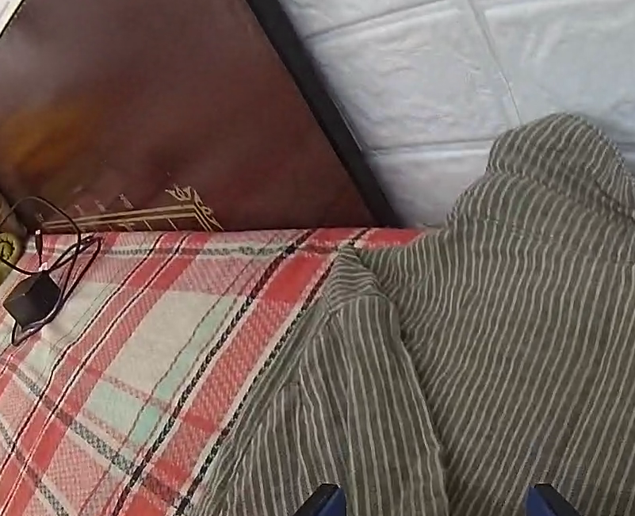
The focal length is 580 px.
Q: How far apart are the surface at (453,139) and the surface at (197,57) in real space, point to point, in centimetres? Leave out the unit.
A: 15.2
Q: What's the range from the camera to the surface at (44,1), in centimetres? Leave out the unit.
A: 37.2
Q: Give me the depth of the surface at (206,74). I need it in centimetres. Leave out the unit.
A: 32.9
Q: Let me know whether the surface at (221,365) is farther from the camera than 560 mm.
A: no
